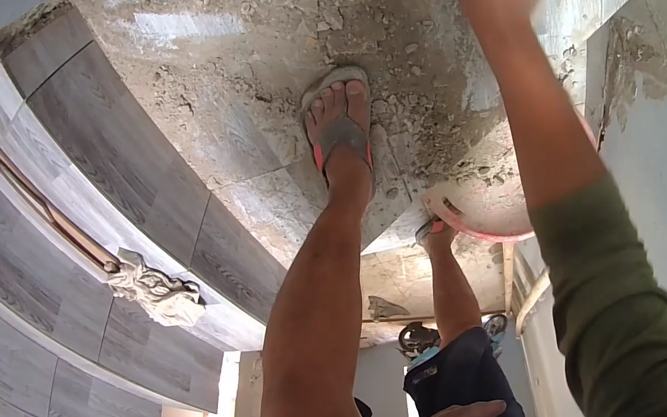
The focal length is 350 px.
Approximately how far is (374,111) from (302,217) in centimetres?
30.6

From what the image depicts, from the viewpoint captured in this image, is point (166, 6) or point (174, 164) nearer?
point (166, 6)

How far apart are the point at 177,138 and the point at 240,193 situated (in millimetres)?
180

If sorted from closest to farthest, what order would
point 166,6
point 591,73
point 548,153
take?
point 548,153 → point 166,6 → point 591,73

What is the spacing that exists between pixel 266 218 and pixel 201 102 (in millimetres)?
308

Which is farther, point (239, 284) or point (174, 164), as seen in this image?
point (239, 284)

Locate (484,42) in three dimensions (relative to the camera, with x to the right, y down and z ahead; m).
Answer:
(0.127, -0.146, 0.254)

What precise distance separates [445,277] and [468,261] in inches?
121.89

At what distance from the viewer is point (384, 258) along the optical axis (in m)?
3.695

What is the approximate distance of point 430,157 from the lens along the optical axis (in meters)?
0.607

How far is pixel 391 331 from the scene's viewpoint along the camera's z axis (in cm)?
513.9

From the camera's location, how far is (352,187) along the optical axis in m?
0.521

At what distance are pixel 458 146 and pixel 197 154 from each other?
1.614 feet

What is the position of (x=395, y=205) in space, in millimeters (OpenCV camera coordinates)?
(129, -7, 712)

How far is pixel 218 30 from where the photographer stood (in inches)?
17.56

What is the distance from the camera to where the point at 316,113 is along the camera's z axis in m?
0.510

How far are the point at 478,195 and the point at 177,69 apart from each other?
807mm

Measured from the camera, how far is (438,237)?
0.981 m

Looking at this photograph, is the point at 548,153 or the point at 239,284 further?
the point at 239,284

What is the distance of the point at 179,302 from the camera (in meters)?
0.595

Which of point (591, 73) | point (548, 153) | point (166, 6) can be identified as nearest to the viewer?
point (548, 153)

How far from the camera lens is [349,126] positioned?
0.504 m

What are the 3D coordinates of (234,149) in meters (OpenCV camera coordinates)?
(-0.186, -0.107, 0.621)
